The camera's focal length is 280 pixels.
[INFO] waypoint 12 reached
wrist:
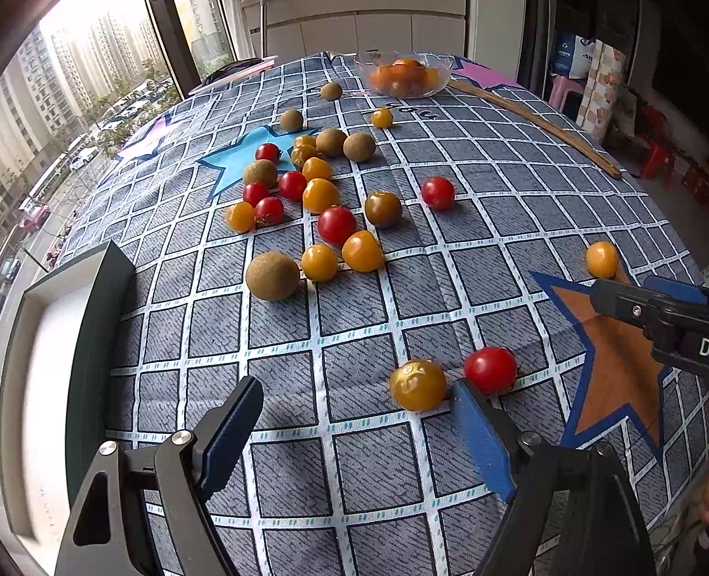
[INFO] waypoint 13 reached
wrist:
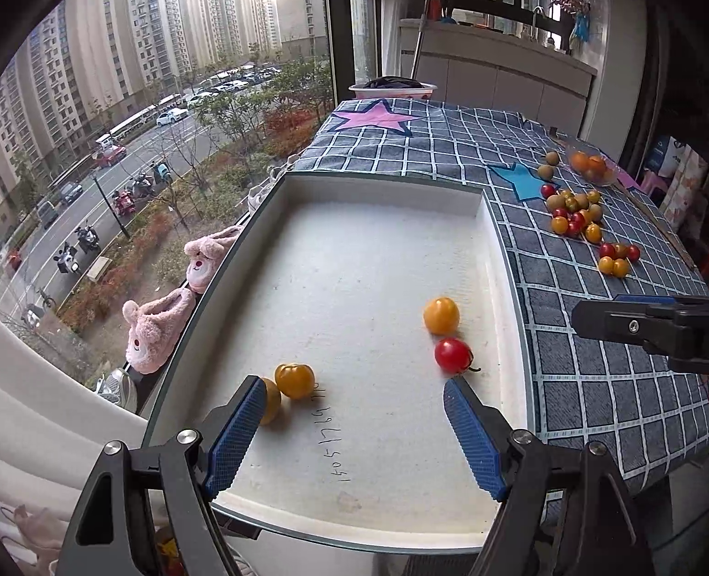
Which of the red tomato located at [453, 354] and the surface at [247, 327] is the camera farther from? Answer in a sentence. Given the red tomato located at [453, 354] and the surface at [247, 327], the farther one from the lens is the surface at [247, 327].
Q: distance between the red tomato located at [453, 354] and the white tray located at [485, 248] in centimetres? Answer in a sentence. The direct distance between the red tomato located at [453, 354] and the white tray located at [485, 248] works out to 12.3 centimetres.
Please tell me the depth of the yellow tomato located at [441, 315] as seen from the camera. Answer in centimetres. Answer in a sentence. The yellow tomato located at [441, 315] appears at a camera distance of 17.3 centimetres.
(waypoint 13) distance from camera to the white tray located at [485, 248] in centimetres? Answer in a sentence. The depth of the white tray located at [485, 248] is 23.4 centimetres.
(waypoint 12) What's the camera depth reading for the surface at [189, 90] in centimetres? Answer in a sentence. Looking through the camera, the surface at [189, 90] is about 90.2 centimetres away.
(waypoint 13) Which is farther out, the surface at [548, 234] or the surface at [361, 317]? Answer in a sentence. Between the surface at [548, 234] and the surface at [361, 317], the one lying at greater depth is the surface at [548, 234].
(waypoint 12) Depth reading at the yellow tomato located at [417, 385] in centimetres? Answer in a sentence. From the lens, the yellow tomato located at [417, 385] is about 10.2 centimetres away.
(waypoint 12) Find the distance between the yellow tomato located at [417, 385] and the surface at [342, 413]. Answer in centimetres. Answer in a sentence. The actual distance between the yellow tomato located at [417, 385] and the surface at [342, 413] is close to 3.7 centimetres.
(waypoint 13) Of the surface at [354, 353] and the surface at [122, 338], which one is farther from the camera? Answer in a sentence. As for the surface at [122, 338] and the surface at [354, 353], the farther away is the surface at [122, 338].
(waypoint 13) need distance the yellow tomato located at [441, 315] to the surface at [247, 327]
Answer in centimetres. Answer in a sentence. The yellow tomato located at [441, 315] and the surface at [247, 327] are 13.6 centimetres apart.
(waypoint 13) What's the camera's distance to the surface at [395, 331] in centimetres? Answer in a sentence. From where the picture was taken, the surface at [395, 331] is about 18.7 centimetres away.
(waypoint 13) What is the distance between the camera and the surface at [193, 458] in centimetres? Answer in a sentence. The distance from the camera to the surface at [193, 458] comes out to 6.1 centimetres.
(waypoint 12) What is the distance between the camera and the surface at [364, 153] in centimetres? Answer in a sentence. From the lens, the surface at [364, 153] is about 20.1 centimetres away.
